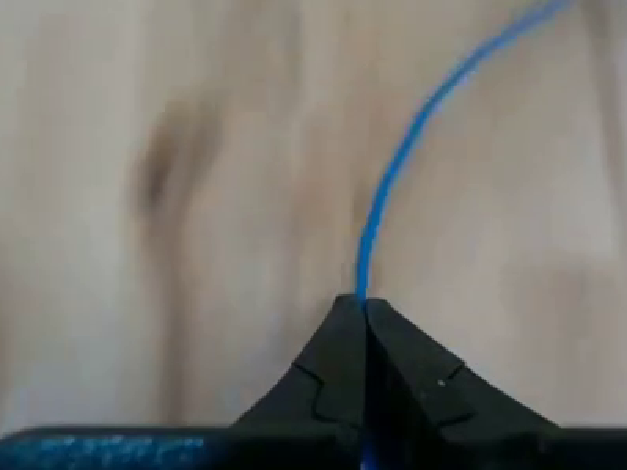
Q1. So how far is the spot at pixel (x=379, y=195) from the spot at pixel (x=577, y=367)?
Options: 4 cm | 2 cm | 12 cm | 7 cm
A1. 7 cm

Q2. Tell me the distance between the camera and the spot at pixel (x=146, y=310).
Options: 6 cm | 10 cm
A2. 10 cm

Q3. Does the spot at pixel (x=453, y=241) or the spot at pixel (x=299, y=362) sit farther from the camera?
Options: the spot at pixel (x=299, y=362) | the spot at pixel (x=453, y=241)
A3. the spot at pixel (x=453, y=241)

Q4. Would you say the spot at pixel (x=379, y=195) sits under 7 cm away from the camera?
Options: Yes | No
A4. No

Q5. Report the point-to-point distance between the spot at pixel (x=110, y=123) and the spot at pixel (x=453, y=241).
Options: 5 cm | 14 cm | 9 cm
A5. 9 cm

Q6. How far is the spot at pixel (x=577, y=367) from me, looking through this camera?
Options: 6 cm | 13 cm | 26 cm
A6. 13 cm

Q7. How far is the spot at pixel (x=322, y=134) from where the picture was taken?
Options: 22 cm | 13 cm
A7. 13 cm

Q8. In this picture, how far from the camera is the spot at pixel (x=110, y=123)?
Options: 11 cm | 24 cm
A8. 11 cm

